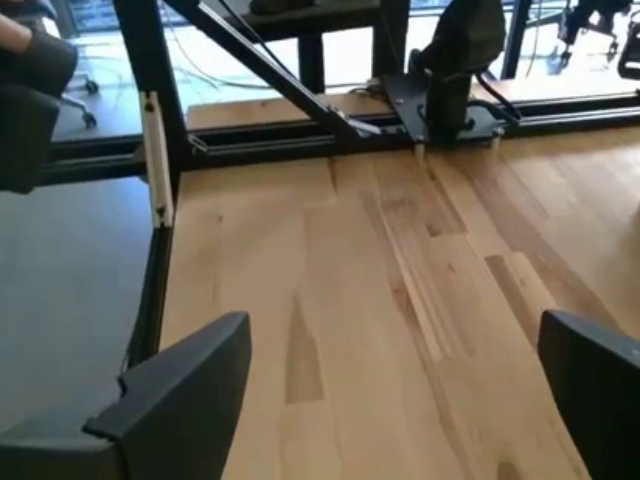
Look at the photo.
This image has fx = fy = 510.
Find the real distance, not the image one, between point [163, 309] and point [98, 142].
1) 33.7 in
2) 20.7 in
3) 12.7 in
4) 54.9 in

3

Work out how much farther point [95, 118] lies from the camera than point [261, 134] does.
1) 266.0 in
2) 68.8 in
3) 107.9 in
4) 169.4 in

2

Find which of point [98, 142] and point [241, 344] lies farther from the camera.
1) point [241, 344]
2) point [98, 142]

2

Which object has the greater depth, point [163, 309] or point [462, 479]?
1) point [163, 309]
2) point [462, 479]

1

Can you tell how far point [564, 302] is from the camera?
1) 33.4 in
2) 5.2 in
3) 18.0 in
4) 9.6 in

3

